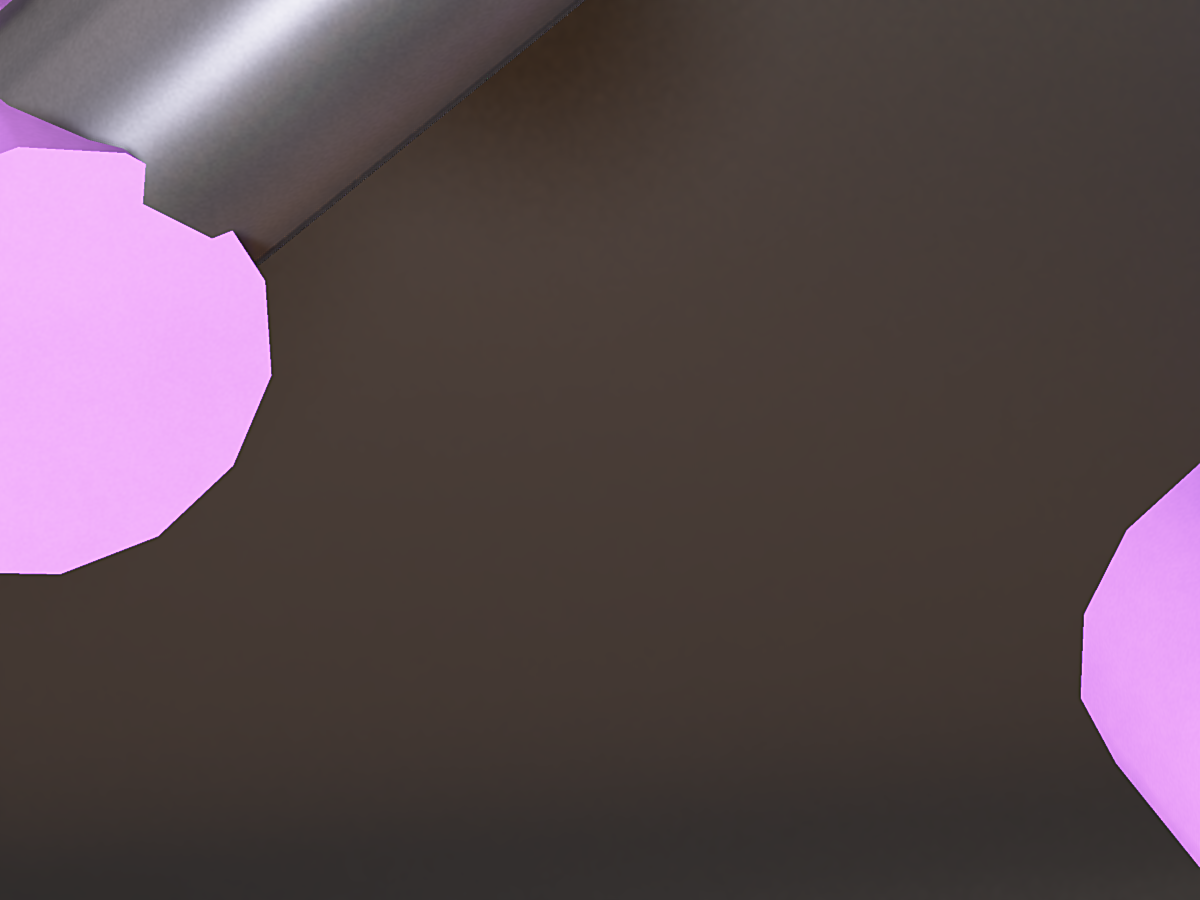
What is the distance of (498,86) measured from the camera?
2.530ft

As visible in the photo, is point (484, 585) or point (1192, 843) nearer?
point (1192, 843)

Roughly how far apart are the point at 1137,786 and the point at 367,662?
0.25m

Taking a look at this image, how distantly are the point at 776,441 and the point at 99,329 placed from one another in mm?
243

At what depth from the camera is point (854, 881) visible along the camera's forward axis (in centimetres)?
86.8

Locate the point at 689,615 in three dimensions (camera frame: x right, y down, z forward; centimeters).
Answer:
(1.8, 3.3, 83.5)

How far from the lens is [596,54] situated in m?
0.76

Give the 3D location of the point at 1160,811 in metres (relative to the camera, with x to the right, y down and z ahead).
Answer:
(0.085, 0.055, 0.635)

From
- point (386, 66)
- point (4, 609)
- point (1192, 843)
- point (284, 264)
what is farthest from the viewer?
point (4, 609)

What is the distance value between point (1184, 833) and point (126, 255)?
179 mm

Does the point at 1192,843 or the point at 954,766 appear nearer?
the point at 1192,843

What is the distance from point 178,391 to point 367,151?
45mm

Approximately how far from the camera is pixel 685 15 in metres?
0.75

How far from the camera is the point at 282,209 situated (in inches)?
23.13

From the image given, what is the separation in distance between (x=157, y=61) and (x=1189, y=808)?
7.32 inches

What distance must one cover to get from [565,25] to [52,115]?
0.20 m

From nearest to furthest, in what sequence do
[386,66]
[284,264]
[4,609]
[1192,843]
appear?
[386,66], [1192,843], [284,264], [4,609]

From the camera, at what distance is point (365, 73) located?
569mm

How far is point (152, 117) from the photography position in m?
0.57

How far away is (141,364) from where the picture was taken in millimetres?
592

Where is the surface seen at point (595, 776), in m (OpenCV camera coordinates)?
(-0.001, 0.068, 0.866)

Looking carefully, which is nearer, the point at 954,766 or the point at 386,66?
the point at 386,66

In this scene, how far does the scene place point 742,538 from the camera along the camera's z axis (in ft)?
2.69
